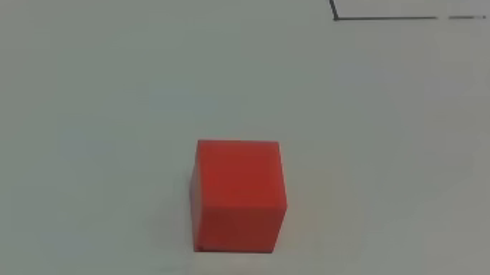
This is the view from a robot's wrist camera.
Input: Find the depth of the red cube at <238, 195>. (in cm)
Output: About 37.3cm.
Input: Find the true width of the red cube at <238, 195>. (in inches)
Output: About 1.7in.
